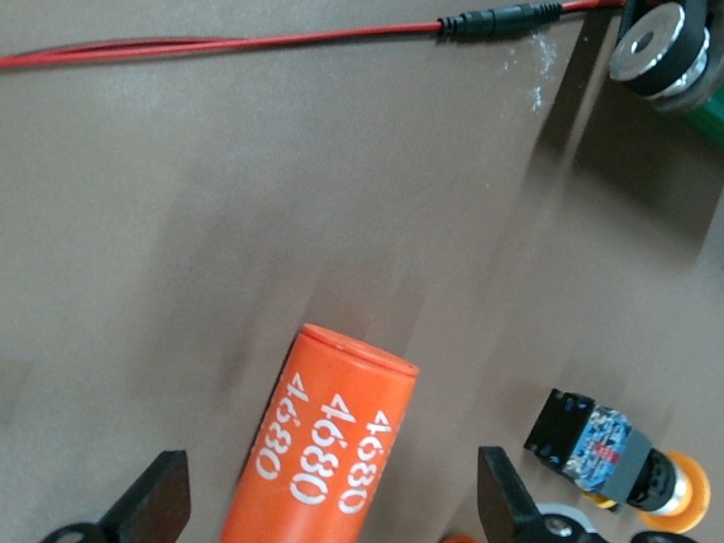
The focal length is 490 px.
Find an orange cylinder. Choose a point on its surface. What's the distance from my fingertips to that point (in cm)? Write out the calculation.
Where the fingertips would meet: at (336, 459), depth ≈ 16.4 cm
Orange cylinder: at (320, 468), depth ≈ 15.7 cm
Ahead = object depth - fingertip depth = 15.7 - 16.4 = -0.7 cm
Right of the fingertips ≈ -0.5 cm
Down from the fingertips ≈ 0.0 cm
Distance = √(ahead² + right² + down²) = √((-0.7)² + (-0.5)² + 0.0²) = 0.9 cm
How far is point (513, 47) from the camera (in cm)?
22.0
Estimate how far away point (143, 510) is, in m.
0.12
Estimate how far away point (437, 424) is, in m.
0.22
